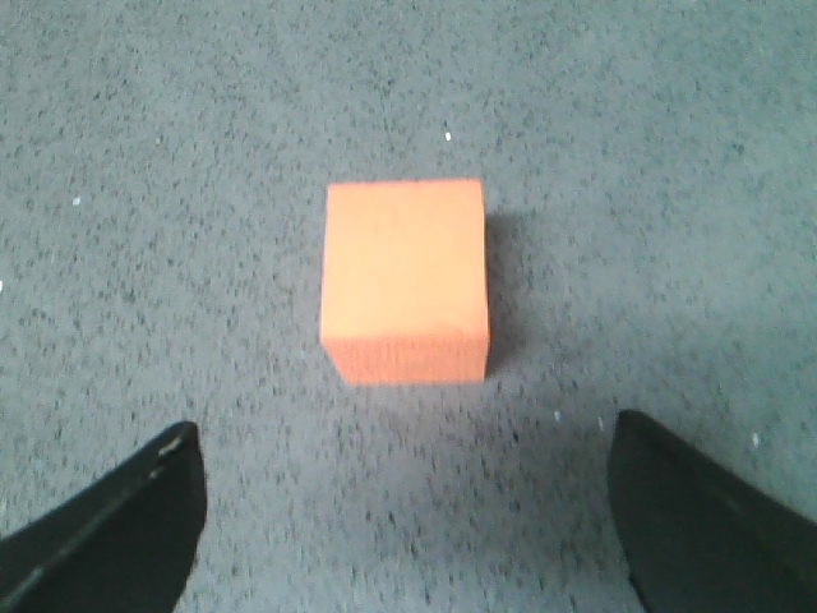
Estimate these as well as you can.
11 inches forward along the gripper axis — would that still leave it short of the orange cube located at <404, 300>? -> no
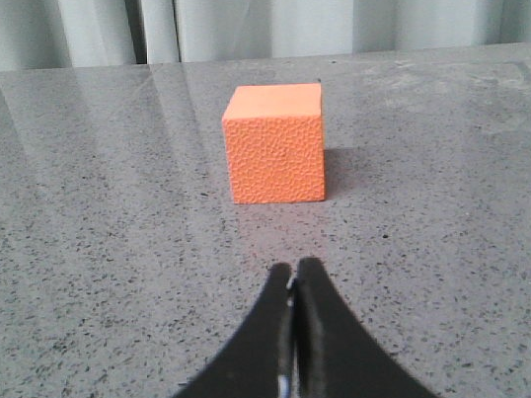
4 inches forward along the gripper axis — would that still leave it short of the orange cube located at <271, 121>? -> yes
